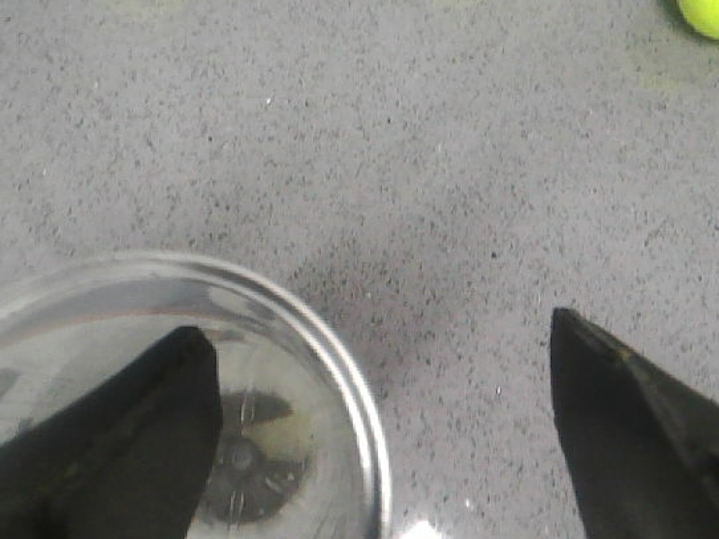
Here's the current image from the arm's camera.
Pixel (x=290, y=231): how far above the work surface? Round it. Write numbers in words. Zero centimetres.
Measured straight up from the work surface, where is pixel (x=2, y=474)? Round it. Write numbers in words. Twenty-three centimetres.
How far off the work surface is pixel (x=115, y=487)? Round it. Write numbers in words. Twenty-two centimetres.
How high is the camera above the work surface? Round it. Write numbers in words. Thirty-one centimetres.
